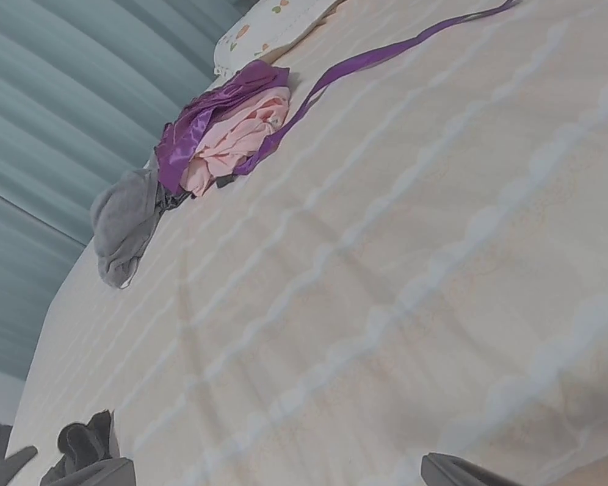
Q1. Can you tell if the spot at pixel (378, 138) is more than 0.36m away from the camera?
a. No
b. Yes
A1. a.

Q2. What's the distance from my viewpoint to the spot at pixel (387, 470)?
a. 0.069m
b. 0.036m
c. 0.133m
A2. c.

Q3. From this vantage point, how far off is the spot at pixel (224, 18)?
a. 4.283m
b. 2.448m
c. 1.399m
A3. c.

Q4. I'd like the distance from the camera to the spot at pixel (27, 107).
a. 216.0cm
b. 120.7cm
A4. b.

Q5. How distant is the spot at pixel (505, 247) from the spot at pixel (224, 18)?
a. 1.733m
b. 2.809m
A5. a.

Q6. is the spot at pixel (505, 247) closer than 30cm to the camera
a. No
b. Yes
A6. b.

